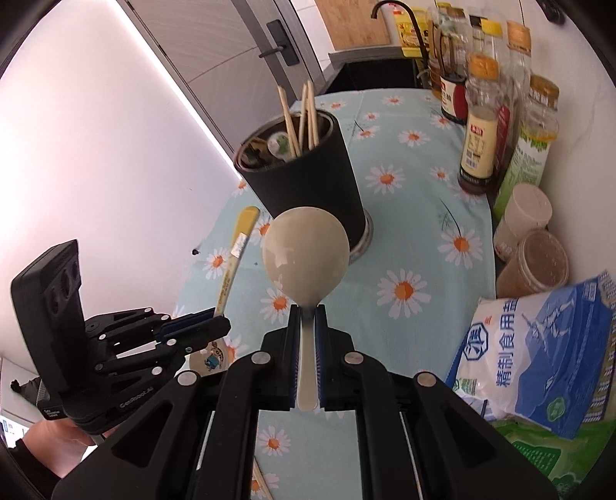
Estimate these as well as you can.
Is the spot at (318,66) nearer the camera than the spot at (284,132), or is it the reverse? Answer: The spot at (284,132)
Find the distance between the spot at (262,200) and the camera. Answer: 0.225 metres
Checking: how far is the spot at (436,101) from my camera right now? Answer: 0.419 metres
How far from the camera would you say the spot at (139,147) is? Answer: 1.067 metres
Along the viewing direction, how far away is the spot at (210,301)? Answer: 0.346 metres
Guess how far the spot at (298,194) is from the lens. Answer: 0.203 metres
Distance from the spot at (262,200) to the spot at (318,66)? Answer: 1.103 metres
